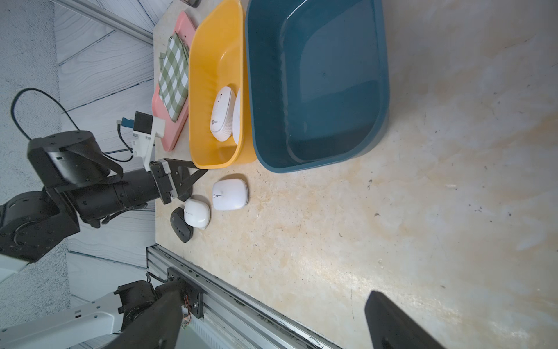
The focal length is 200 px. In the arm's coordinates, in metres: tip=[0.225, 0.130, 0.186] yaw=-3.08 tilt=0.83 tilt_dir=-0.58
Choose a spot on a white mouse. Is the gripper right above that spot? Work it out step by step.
White mouse: at (229, 189)
Spot straight below the gripper: (376, 231)
Gap right in the picture ≈ -0.258 m
Gap up in the picture ≈ 0.037 m
Picture right, in the arm's axes = (cos(yaw), sin(yaw)) = (cos(-3.08), sin(-3.08)) = (-0.998, -0.062)
Picture up, in the arm's axes = (-sin(yaw), cos(yaw)) = (0.062, -0.998)
Move = gap right * picture right + gap up * picture up = -0.258 * (-0.998, -0.062) + 0.037 * (0.062, -0.998) = (0.260, -0.021) m
Goal = tip + move = (0.225, 0.130) + (0.260, -0.021) = (0.485, 0.109) m
Distance to move = sqrt(0.260^2 + (-0.021)^2) = 0.261 m
Lined up (within 0.02 m)? 0.261 >= 0.02, so no
